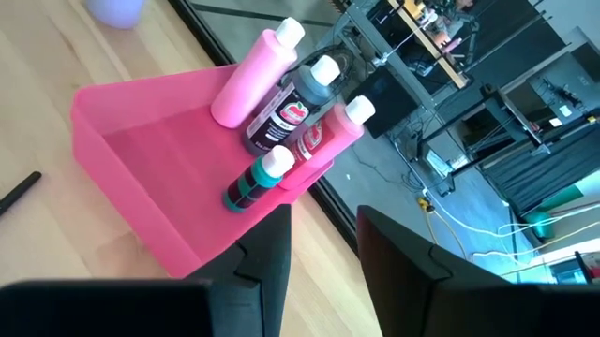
**Question:** quick check: the tall pink bottle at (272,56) to the left of gripper?
**Answer:** Yes.

**Question:** Regarding the picture, is the tall pink bottle down or up from the pink tray at (161,158)?
**Answer:** Up.

**Question:** For the tall pink bottle to end up at the pink tray at (161,158), does it shift right or left?
**Answer:** Left.

